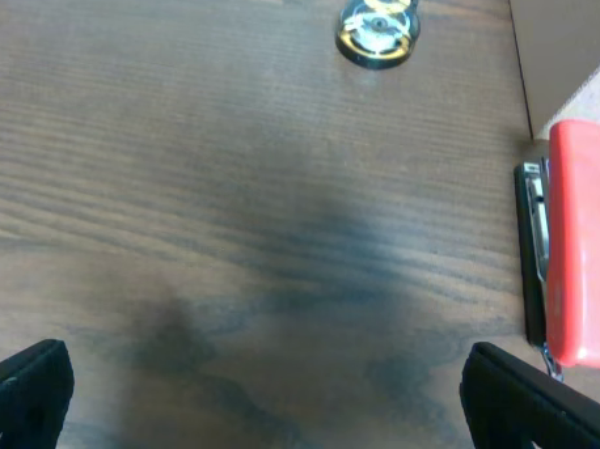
Query: Is the red stapler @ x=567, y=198 left or right of the gripper, and by how much? In millimetres, please. Roughly is fine. Return JSON. Positive means right.
Result: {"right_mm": 119}
Query: distance camera the red stapler
In millimetres, please. Roughly is fine. Return JSON.
Result: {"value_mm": 165}
